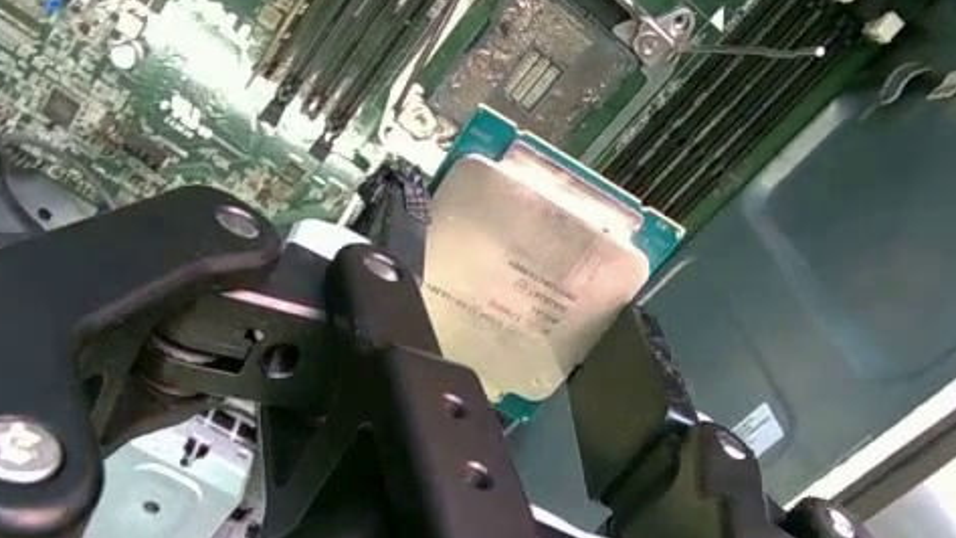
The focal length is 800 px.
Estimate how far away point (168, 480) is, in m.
0.28
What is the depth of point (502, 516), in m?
0.08
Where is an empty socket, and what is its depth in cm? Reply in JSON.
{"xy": [540, 39], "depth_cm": 27.9}
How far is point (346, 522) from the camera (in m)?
0.08
